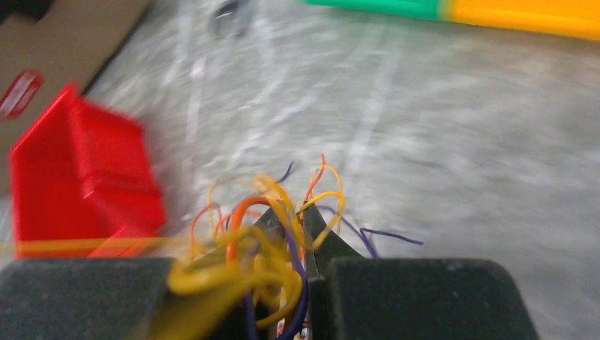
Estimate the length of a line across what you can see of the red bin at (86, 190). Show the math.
Physical size: about 14.1 cm
Edge pixels: (11, 172), (149, 168)
Apparent size = sqrt((149 - 11)^2 + (172 - 168)^2) = 138 px
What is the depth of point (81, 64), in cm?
40.6
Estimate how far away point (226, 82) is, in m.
0.32
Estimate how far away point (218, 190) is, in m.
0.29
